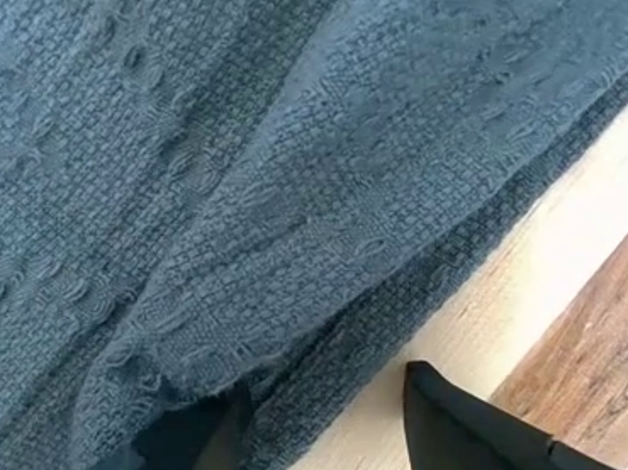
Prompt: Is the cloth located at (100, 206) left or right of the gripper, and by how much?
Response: Just about 0.042 m left.

